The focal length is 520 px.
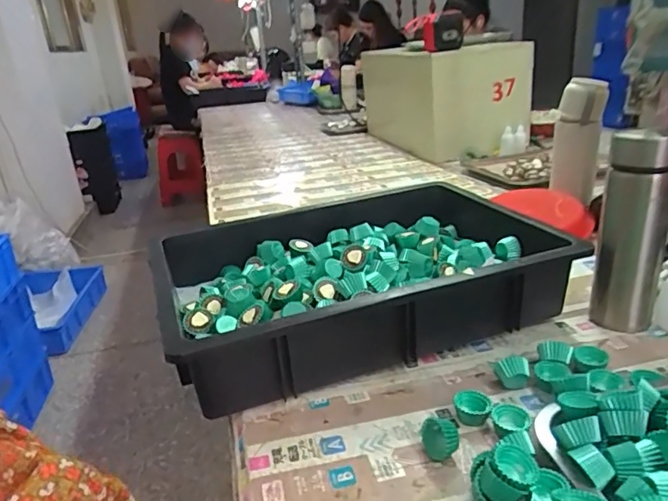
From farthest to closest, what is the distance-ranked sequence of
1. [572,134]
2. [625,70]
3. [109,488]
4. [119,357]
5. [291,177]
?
[119,357] → [291,177] → [572,134] → [625,70] → [109,488]

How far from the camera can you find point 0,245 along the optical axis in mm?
1664

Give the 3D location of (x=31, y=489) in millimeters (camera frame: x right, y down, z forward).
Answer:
(-150, 119, 259)

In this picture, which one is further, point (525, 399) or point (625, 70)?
point (625, 70)

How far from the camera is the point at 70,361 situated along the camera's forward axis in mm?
2024

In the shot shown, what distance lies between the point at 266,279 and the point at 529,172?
835 millimetres

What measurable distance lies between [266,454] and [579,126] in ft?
2.396

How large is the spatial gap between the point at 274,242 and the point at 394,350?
0.773ft

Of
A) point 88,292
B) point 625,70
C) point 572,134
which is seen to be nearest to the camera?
point 625,70

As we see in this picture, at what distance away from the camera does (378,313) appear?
47.5 cm

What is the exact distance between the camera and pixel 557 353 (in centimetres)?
50.8

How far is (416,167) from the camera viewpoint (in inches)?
55.92

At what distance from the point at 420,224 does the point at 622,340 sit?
0.279 m

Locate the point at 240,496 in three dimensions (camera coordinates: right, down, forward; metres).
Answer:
(-0.073, 0.191, 0.406)

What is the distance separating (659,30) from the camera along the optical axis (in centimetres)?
62.4

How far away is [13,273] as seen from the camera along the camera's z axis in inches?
66.56

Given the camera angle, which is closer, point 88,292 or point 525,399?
point 525,399

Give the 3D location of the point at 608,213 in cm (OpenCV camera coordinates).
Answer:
(29.2, -4.0, 55.5)

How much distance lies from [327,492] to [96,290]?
2501 mm

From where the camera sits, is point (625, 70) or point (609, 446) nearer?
point (609, 446)

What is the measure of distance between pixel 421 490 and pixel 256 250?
0.408 m

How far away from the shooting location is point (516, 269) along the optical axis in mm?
511

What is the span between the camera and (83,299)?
2545mm
